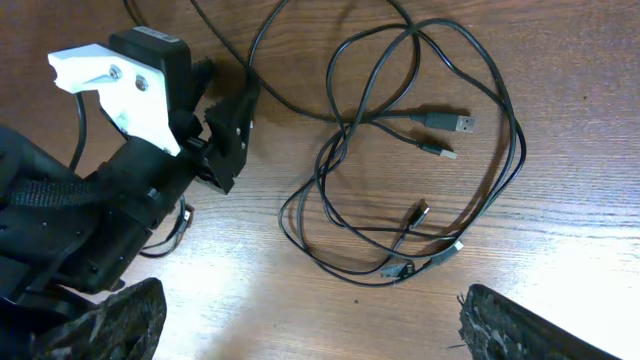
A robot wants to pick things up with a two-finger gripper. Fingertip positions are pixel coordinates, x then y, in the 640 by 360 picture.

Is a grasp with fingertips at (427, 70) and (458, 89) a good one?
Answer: No

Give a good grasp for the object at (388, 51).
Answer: [[363, 67], [393, 84]]

